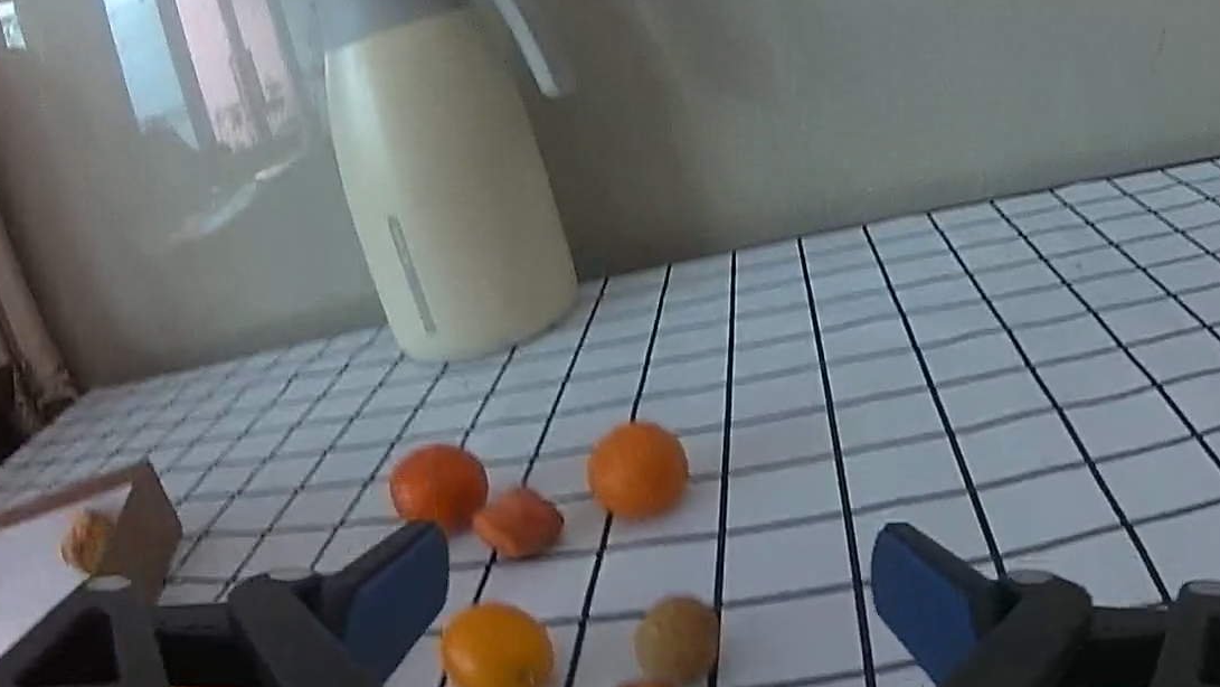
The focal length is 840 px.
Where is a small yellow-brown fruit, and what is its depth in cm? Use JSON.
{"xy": [679, 634], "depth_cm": 23.0}
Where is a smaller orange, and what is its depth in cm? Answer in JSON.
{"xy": [635, 463], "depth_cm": 31.5}
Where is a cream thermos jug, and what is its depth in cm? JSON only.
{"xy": [443, 170], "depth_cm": 48.2}
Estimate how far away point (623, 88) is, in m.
0.584
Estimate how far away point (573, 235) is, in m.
0.629
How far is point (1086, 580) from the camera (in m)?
0.227
